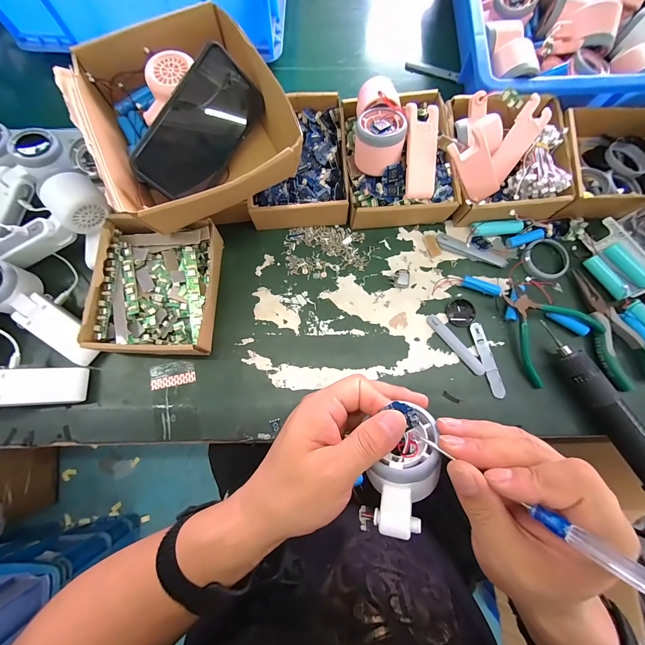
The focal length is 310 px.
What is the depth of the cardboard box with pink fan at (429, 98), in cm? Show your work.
Edges: (401, 92), (401, 226)
Real size: about 17.5 cm
Size in pixels = 226 - 92 = 134 px
Depth = focal length * real size / size in pixels = 310 * 17.5 / 134 = 40.5 cm
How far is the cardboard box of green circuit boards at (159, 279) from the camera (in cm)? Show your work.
Edges: (88, 289), (218, 289)
Real size: about 16.3 cm
Size in pixels = 218 - 88 = 130 px
Depth = focal length * real size / size in pixels = 310 * 16.3 / 130 = 38.9 cm
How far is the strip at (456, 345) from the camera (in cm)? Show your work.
Edges: (427, 316), (483, 374)
Real size: about 10.5 cm
Size in pixels = sqrt((483 - 427)^2 + (374 - 316)^2) = 81 px
Depth = focal length * real size / size in pixels = 310 * 10.5 / 81 = 40.2 cm
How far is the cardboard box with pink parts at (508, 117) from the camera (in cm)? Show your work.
Edges: (509, 92), (509, 218)
Real size: about 16.8 cm
Size in pixels = 218 - 92 = 126 px
Depth = focal length * real size / size in pixels = 310 * 16.8 / 126 = 41.3 cm
